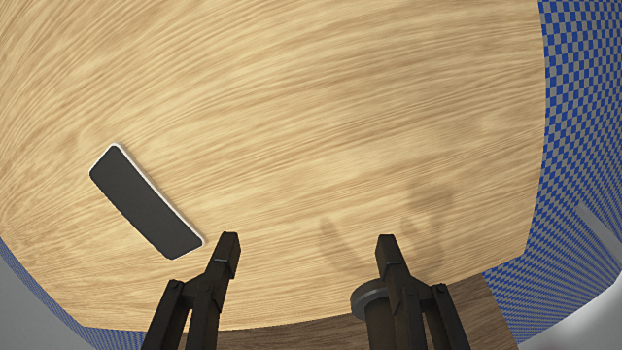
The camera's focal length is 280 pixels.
[INFO] the phone forward separation from the gripper tips along the tool axis: 0.11 m
[INFO] end effector tip to the spot at pixel (41, 139) distance: 0.37 m
[INFO] pre-approach fingertip alignment for the spot at pixel (72, 125): left by 0.27 m; up by 0.03 m
[INFO] gripper move to the spot at pixel (451, 28) (L/R, U/D, F/B): right by 0.12 m; up by 0.11 m; forward by 0.13 m
[INFO] remaining stroke from fingertips to the spot at pixel (72, 125): 0.12 m
